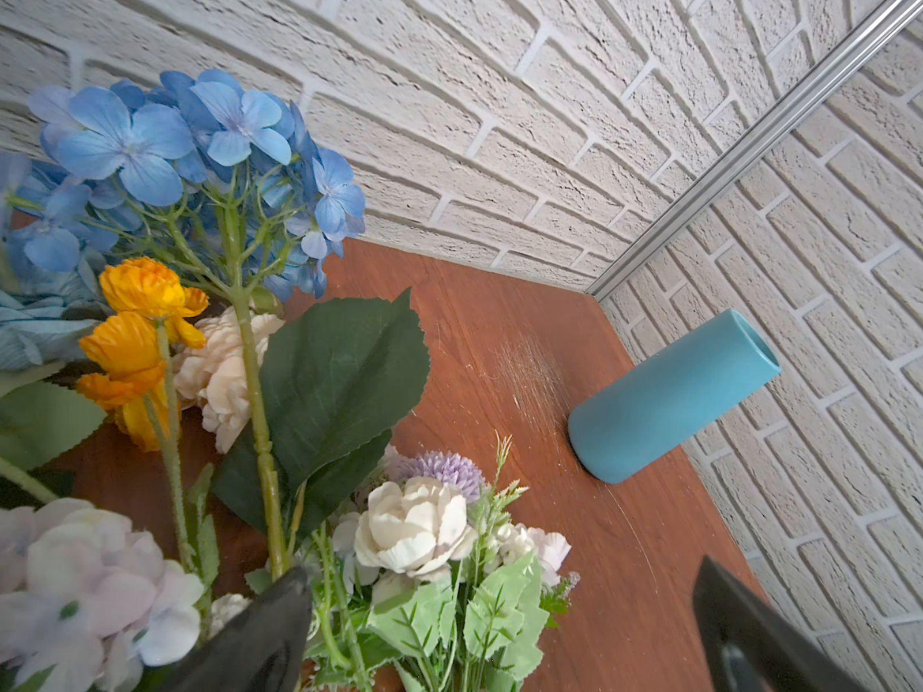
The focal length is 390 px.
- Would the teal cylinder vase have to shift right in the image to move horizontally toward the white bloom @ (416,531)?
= no
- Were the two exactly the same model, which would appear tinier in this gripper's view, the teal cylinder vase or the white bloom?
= the teal cylinder vase
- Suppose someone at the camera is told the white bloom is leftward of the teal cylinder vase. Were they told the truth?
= yes
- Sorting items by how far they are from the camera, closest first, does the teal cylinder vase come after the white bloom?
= yes
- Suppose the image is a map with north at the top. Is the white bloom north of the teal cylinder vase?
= no
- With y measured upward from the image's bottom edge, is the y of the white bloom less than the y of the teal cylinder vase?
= yes
